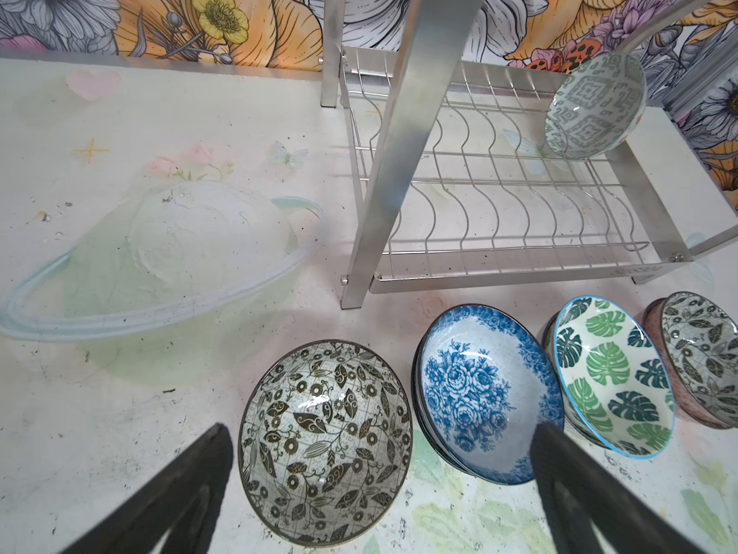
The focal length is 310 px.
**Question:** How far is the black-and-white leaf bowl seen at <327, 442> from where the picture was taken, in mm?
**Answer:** Around 261mm.

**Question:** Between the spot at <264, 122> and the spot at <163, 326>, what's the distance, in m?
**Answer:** Around 0.247m.

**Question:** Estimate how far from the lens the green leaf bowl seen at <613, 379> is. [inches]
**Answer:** Around 11.5in.

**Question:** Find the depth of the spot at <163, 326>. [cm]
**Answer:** Around 28.1cm.

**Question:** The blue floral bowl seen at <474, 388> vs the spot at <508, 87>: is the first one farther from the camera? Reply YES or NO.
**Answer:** NO.

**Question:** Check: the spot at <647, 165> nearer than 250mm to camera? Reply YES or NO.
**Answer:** NO.

